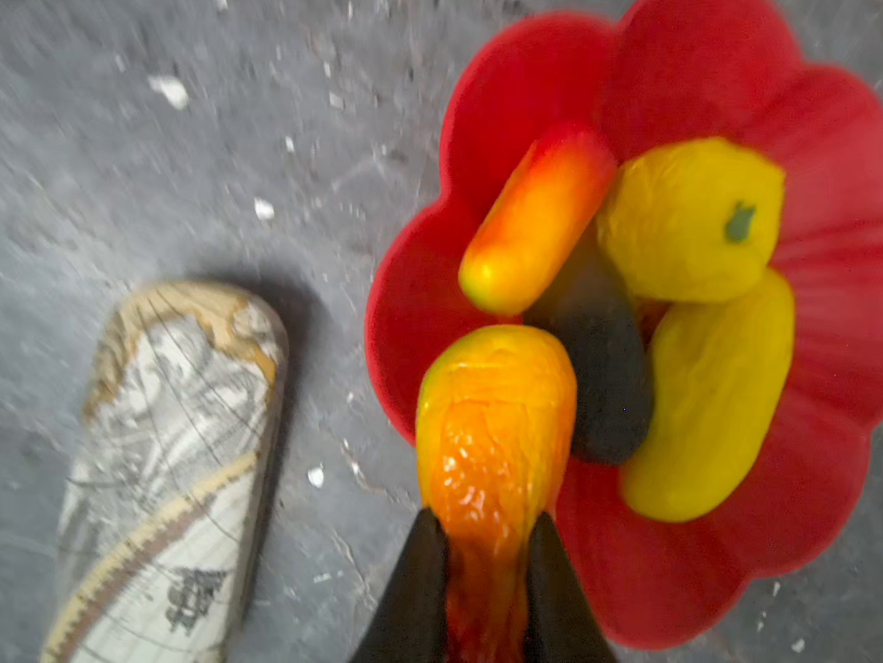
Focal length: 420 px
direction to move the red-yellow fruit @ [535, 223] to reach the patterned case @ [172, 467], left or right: left
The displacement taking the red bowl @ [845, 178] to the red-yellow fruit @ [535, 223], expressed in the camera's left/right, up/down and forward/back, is 0.152 m to the left, 0.026 m down and 0.045 m back.
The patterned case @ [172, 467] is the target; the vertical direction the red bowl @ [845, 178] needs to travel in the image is down.
